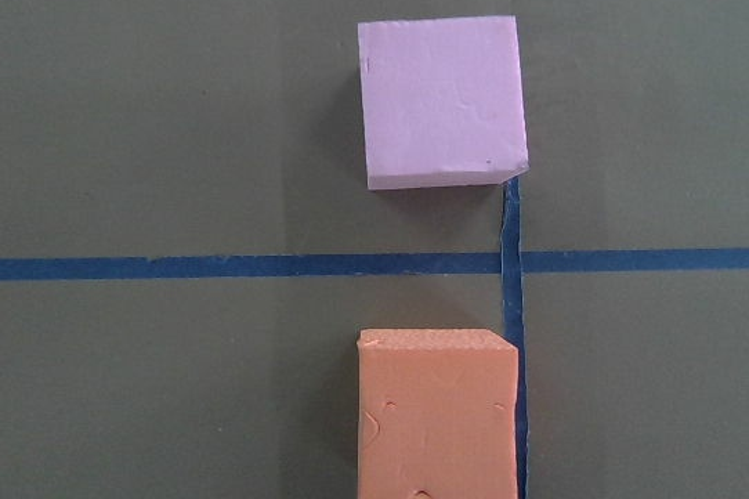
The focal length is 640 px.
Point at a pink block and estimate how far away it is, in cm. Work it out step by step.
Pixel: (442, 98)
Edge pixels: (364, 107), (521, 97)
Apparent size = sqrt((521 - 364)^2 + (107 - 97)^2) = 157 px
True size ≈ 6.1 cm
Depth = focal length * true size / apparent size = 640 * 6.1 / 157 = 24.9 cm
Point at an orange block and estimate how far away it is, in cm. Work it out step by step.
Pixel: (440, 389)
Edge pixels: (359, 413), (513, 413)
Apparent size = 513 - 359 = 154 px
True size ≈ 5.6 cm
Depth = focal length * true size / apparent size = 640 * 5.6 / 154 = 23.3 cm
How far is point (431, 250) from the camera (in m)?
0.299
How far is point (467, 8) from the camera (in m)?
0.314
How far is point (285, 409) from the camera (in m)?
0.288
